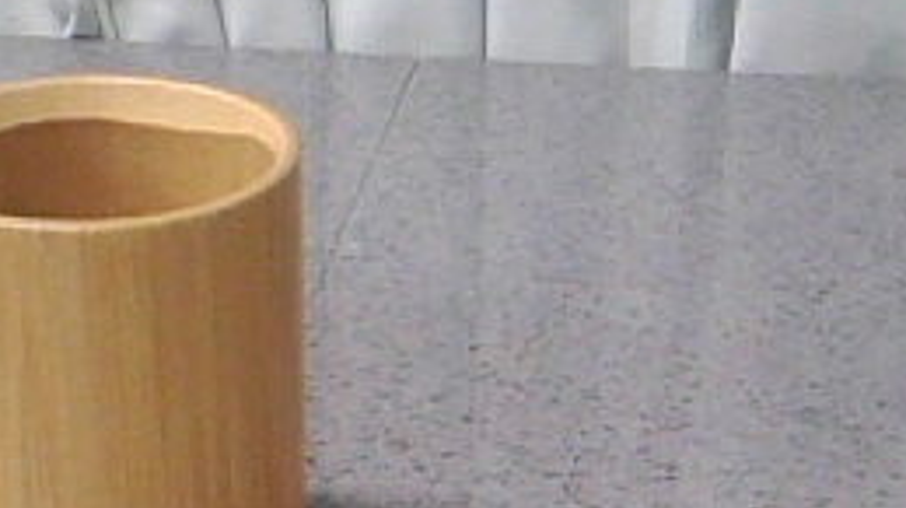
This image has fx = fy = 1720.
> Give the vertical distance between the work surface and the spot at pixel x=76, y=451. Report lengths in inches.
3.3 in
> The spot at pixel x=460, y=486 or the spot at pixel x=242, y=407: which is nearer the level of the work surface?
The spot at pixel x=460, y=486
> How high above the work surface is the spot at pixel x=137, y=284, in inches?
4.6 in
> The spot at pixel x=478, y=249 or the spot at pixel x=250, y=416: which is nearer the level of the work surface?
The spot at pixel x=478, y=249
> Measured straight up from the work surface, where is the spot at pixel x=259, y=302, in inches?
4.1 in
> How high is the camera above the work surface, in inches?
10.1 in
